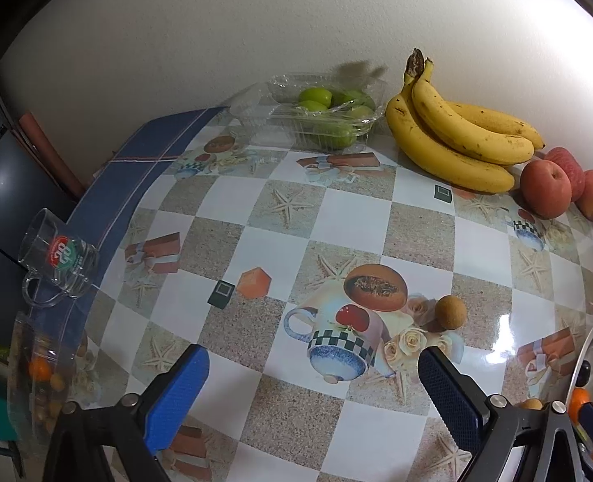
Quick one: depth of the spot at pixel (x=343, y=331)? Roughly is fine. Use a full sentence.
The picture puts the spot at pixel (x=343, y=331) at a depth of 182 millimeters.

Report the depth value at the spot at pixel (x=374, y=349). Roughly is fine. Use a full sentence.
In this image, the depth of the spot at pixel (x=374, y=349) is roughly 171 millimeters.

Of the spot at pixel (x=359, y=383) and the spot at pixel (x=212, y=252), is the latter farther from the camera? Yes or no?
yes

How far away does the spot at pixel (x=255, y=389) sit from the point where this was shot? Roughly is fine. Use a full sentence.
In camera coordinates, the spot at pixel (x=255, y=389) has a depth of 169 millimeters.

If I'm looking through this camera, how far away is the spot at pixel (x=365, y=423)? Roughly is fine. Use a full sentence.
Seen from the camera, the spot at pixel (x=365, y=423) lies at a depth of 142 millimeters.

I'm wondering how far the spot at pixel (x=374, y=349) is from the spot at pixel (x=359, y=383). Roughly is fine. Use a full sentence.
Measured in 3D, the distance from the spot at pixel (x=359, y=383) to the spot at pixel (x=374, y=349) is 28 millimeters.

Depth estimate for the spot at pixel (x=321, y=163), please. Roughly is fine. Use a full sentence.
The range from the camera to the spot at pixel (x=321, y=163) is 282 millimeters.

